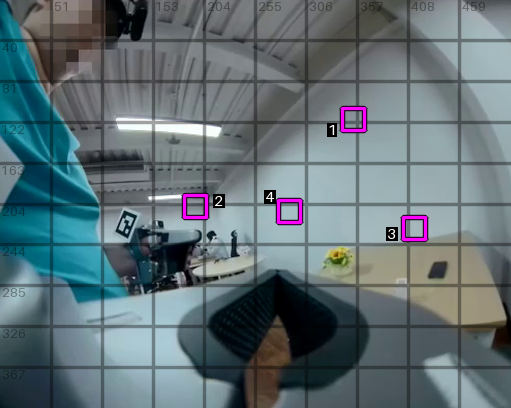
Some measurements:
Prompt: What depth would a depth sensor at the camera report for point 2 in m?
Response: about 5.15 m

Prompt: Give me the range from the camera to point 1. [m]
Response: about 1.18 m

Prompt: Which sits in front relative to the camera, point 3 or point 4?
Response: point 3

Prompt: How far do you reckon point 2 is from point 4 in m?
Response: about 3.89 m

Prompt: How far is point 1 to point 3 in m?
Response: about 1.11 m

